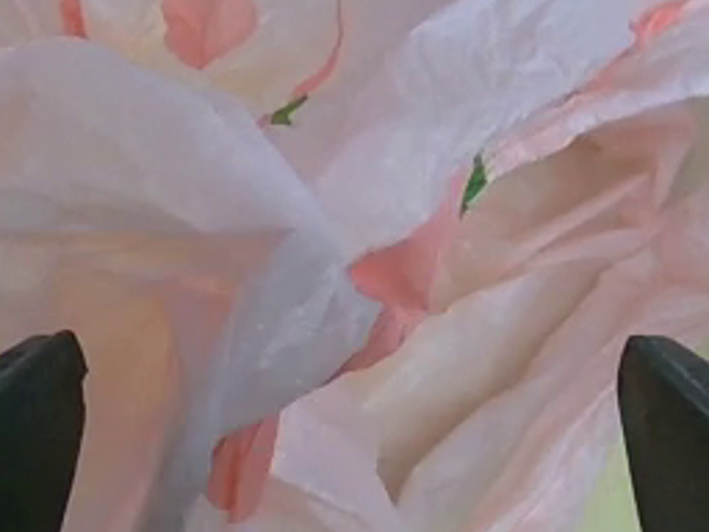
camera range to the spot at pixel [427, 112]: 186 mm.
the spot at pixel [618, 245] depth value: 388 mm.
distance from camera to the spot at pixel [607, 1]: 212 mm.
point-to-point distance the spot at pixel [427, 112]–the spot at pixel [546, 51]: 30 mm.
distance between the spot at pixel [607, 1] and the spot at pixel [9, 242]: 123 mm.
